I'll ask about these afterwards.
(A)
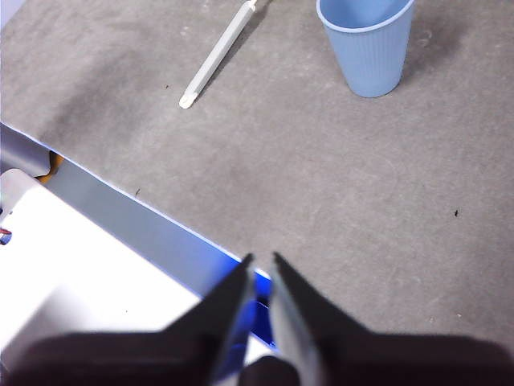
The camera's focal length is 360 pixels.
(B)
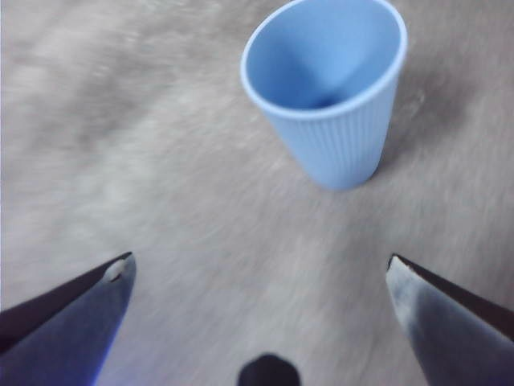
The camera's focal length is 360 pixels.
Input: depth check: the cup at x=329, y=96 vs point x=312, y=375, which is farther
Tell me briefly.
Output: The cup at x=329, y=96, it's more distant.
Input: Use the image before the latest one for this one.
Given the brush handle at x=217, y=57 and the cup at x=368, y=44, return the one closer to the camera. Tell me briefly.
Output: The cup is closer.
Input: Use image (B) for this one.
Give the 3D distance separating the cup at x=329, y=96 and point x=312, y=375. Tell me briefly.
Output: I get 178 millimetres.
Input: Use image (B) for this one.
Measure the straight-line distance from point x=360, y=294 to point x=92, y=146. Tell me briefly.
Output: About 285 millimetres apart.
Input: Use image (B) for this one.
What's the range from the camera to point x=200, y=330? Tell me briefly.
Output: 246 millimetres from the camera.
